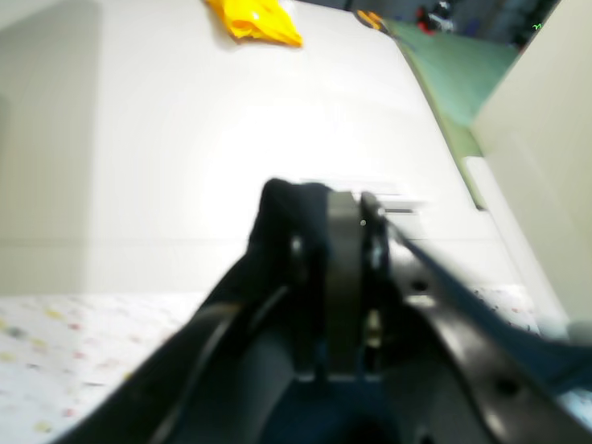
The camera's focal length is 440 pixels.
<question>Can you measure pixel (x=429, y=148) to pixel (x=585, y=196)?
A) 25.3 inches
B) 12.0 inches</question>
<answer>B)</answer>
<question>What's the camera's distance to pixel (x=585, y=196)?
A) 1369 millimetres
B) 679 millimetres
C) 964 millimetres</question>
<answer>B)</answer>
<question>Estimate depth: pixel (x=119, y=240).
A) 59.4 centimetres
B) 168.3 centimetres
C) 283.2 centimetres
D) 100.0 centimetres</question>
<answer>A)</answer>
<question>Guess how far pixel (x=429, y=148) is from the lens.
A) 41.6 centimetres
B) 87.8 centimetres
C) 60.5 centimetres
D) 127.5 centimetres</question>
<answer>B)</answer>
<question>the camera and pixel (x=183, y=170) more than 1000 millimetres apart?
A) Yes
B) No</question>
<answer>B)</answer>
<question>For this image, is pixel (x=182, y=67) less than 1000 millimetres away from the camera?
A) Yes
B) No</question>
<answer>A)</answer>
